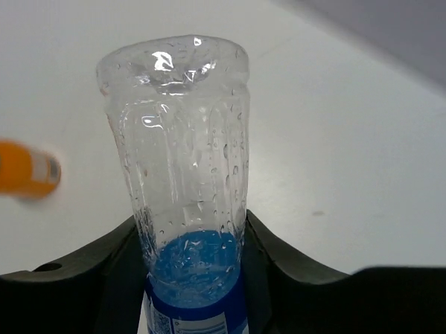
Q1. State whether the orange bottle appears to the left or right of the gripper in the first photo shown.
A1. Left

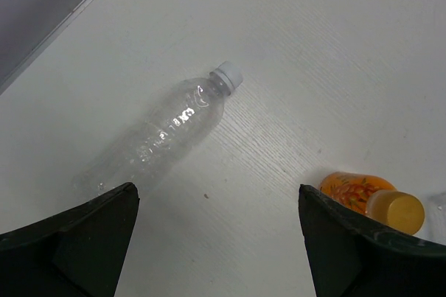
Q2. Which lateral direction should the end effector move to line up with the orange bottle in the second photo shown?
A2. Right

